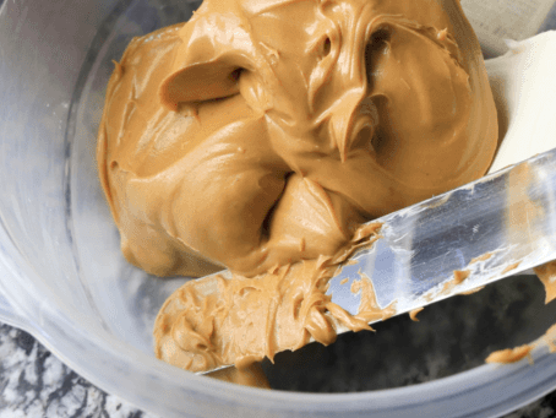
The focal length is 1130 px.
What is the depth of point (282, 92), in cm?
30.5
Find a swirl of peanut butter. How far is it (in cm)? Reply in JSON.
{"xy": [294, 109], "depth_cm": 30.6}
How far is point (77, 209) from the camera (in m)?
0.34
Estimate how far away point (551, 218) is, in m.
0.28
